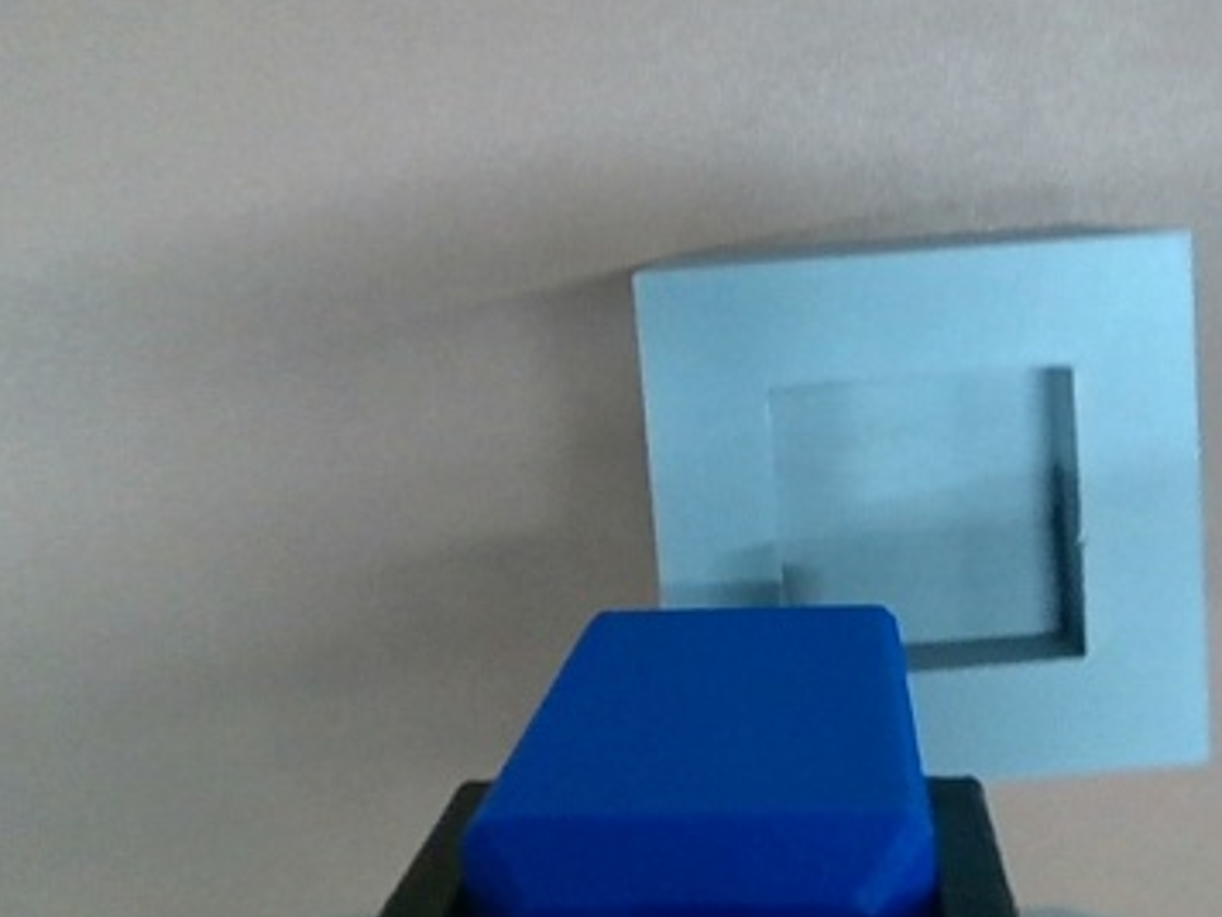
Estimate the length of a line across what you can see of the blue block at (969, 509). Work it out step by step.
True size ≈ 9.1 cm
Opposite edges: (658, 530), (1199, 494)
Size in pixels = √((1199 − 658)² + (530 − 494)²) = 542 px
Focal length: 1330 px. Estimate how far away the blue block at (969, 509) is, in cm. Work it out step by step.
Depth = focal length × true size / size in pixels = 1330 × 9.1 / 542 = 22.3 cm
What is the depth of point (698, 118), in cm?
28.8
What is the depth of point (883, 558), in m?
0.23
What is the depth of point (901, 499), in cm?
23.0
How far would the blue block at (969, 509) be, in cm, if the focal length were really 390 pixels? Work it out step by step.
Depth = focal length × true size / size in pixels = 390 × 9.1 / 542 = 6.5 cm
